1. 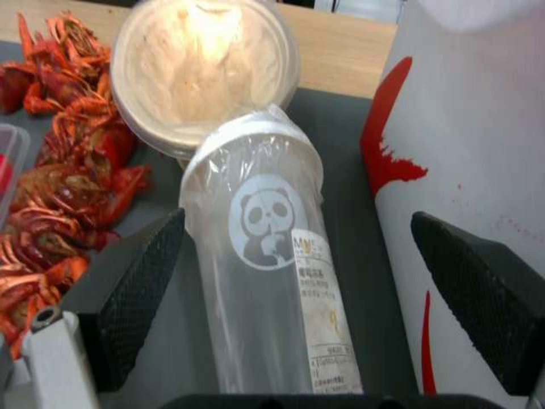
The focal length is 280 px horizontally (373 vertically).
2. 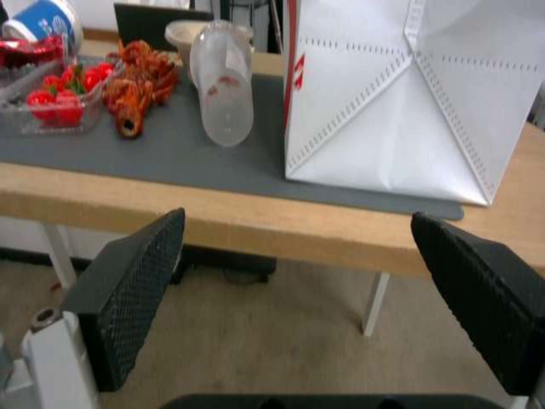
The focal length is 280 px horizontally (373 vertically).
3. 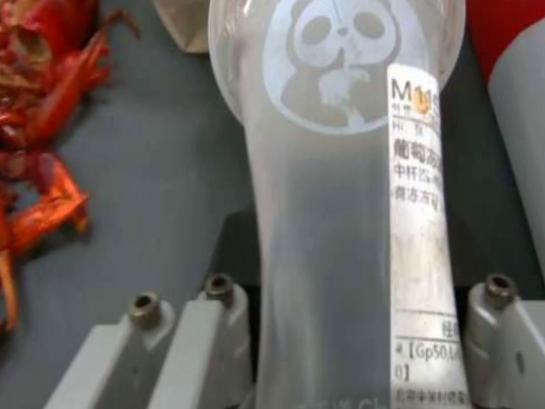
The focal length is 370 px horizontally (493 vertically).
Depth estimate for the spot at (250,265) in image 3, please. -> About 3.9 inches.
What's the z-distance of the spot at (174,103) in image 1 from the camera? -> Close to 9.6 inches.
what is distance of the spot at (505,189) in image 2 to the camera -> Maybe 11.1 inches.
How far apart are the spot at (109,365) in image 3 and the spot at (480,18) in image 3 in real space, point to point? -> About 8.0 inches apart.
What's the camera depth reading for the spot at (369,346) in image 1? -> Maybe 7.2 inches.
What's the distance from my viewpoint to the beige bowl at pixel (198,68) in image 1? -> About 11.5 inches from the camera.
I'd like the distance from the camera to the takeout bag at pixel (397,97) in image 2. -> 9.1 inches, roughly.
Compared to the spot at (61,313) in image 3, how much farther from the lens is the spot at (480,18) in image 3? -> by 1.5 inches
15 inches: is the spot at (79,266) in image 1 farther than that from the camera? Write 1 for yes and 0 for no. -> 0
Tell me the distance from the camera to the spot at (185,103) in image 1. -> I'd say 10.3 inches.
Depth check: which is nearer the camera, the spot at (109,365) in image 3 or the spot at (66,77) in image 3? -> That's the spot at (109,365) in image 3.
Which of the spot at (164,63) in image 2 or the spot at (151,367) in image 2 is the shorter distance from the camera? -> Should be the spot at (164,63) in image 2.
